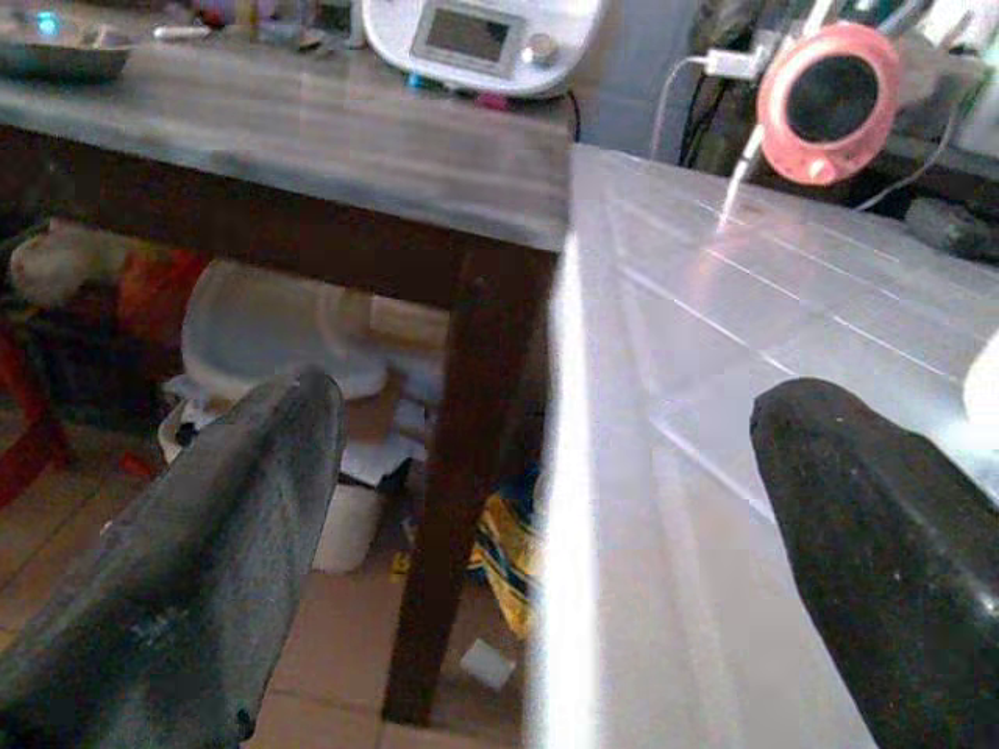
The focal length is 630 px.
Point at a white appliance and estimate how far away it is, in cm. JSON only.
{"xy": [511, 47], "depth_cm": 72.3}
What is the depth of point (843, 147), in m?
0.671
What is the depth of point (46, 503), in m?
0.984
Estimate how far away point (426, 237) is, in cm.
44.5
